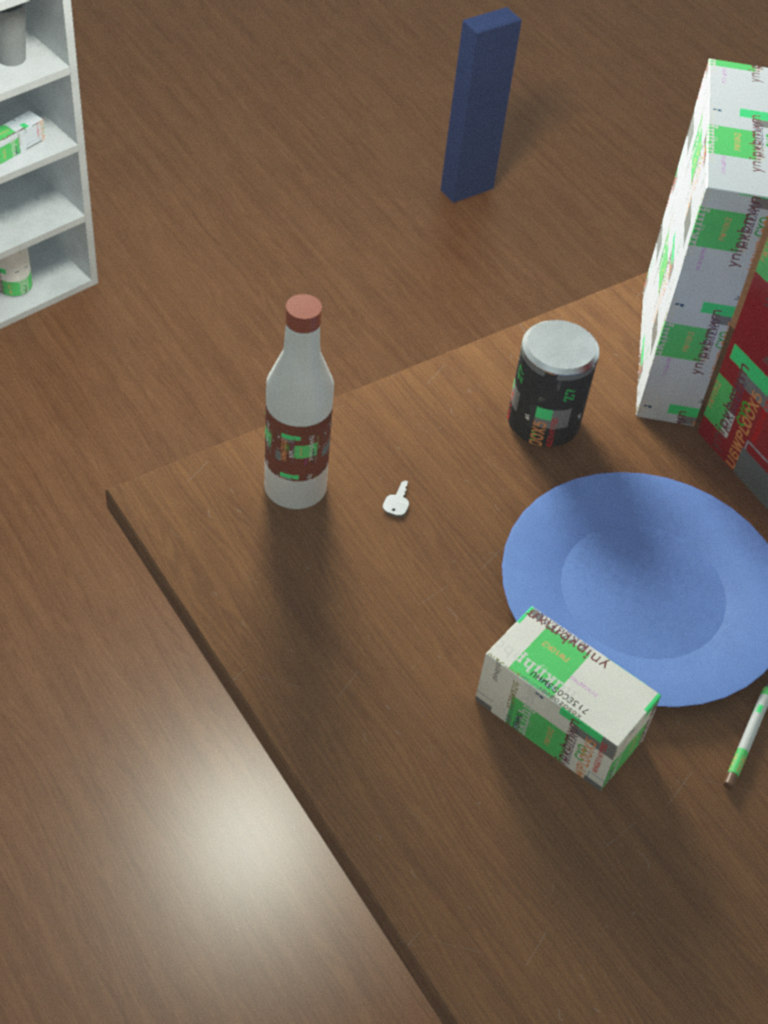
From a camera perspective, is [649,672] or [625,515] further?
[625,515]

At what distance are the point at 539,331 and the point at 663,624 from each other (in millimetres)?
304

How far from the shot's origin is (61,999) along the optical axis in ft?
6.548

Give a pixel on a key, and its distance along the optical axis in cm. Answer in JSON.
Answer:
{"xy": [397, 502], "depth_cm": 139.6}

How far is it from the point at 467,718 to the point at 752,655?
265 mm

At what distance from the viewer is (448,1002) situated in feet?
3.597

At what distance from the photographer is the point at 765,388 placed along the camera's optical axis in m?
1.369

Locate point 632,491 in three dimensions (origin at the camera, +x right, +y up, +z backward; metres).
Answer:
(0.240, 0.020, -1.416)

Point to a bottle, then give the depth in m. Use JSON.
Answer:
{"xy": [298, 411], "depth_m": 1.282}

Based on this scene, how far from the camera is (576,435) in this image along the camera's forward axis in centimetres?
147.4

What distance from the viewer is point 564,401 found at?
140.6cm

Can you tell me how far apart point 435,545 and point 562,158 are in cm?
209.6

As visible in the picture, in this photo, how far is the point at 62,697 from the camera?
229.5cm

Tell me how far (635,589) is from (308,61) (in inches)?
94.39

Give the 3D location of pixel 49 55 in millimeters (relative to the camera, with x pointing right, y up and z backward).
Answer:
(-576, 786, -2523)

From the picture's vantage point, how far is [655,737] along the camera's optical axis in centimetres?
125.7

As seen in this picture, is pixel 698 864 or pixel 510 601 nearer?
pixel 698 864

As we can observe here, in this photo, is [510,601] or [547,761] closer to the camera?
[547,761]

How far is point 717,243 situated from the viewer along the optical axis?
4.317 ft
